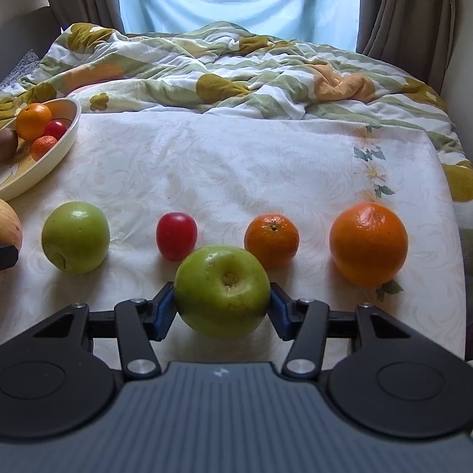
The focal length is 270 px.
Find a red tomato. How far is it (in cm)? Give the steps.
Location: (177, 232)
Edge pixels: (176, 212), (176, 261)
Span in pixels = 261 - 212 = 49 px
True span ≈ 3.3 cm
Depth = focal length · true span / span in pixels = 270 · 3.3 / 49 = 18.2 cm
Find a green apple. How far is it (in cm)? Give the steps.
Location: (221, 285)
Edge pixels: (174, 291), (270, 291)
Span in pixels = 270 - 174 = 96 px
True span ≈ 4.3 cm
Depth = focal length · true span / span in pixels = 270 · 4.3 / 96 = 12.1 cm
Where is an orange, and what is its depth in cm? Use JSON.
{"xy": [369, 240], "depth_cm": 14.6}
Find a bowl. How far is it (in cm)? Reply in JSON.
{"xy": [17, 179], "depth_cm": 21.6}
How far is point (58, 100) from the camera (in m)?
0.315
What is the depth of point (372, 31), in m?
0.825
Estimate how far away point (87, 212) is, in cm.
17.3
